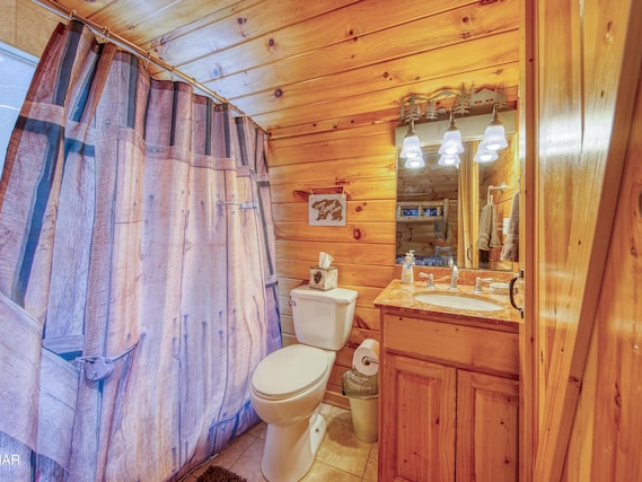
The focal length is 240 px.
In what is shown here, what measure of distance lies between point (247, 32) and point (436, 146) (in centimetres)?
115

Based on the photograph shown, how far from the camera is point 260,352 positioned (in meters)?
1.58

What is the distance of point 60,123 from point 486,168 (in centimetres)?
185

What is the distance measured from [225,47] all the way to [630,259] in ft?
5.17

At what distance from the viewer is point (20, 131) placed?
2.50ft

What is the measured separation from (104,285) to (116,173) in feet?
1.35

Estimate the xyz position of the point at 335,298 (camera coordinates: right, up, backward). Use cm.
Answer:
(10, -34, -146)

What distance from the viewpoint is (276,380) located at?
3.88 ft

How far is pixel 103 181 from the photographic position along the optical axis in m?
0.92

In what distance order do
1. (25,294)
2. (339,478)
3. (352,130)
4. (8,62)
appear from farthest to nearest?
(352,130), (339,478), (8,62), (25,294)

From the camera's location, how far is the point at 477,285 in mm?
1250

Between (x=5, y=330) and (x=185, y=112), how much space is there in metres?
0.99

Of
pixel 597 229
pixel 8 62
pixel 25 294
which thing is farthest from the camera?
pixel 8 62

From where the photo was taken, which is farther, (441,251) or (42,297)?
(441,251)

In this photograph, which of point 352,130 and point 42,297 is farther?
point 352,130

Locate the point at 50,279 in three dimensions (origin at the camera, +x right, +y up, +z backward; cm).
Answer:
(-87, -12, -82)

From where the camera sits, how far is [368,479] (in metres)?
1.20

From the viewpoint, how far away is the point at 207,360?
130cm

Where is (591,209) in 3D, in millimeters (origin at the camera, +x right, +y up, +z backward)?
(388, 46, -331)

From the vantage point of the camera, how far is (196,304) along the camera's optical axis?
1.29m

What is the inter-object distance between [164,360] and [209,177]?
88 centimetres

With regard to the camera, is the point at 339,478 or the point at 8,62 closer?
the point at 8,62

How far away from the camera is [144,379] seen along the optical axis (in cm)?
105
